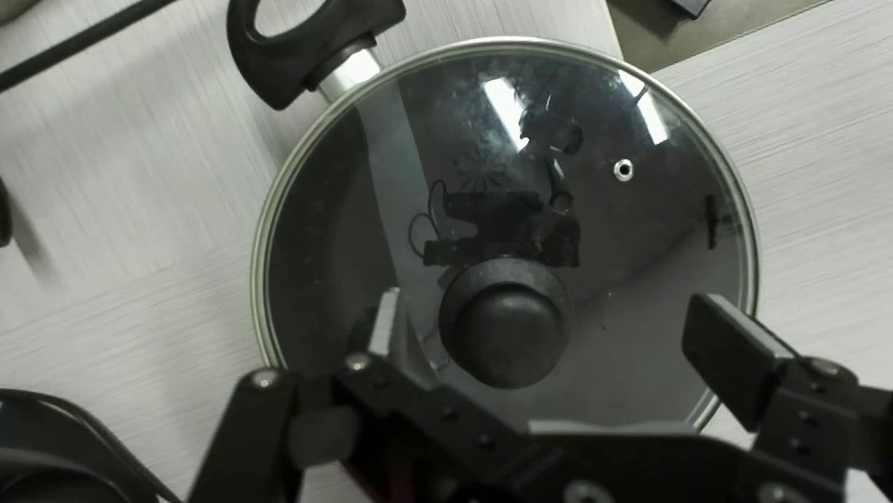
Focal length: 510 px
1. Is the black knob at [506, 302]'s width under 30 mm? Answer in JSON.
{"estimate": false}
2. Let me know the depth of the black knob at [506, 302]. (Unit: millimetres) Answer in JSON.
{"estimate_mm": 210}
